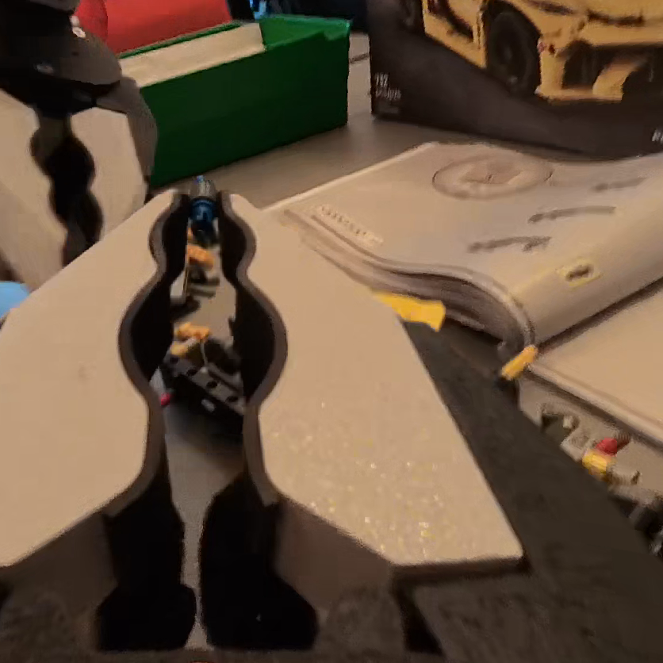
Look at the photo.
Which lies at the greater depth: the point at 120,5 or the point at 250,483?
point at 120,5
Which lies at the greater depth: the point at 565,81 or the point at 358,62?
point at 358,62
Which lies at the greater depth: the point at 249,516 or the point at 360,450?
point at 249,516
